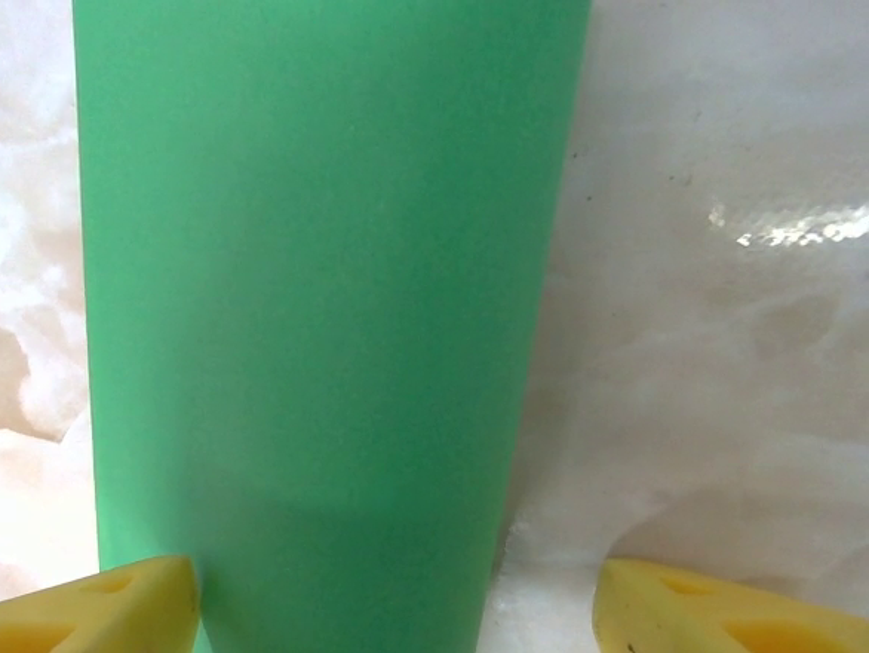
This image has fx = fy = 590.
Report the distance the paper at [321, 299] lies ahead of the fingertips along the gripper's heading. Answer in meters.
0.007 m
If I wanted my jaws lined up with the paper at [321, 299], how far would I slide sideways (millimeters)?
left: 11 mm
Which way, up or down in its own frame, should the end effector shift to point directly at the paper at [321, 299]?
up
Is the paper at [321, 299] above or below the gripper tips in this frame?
above
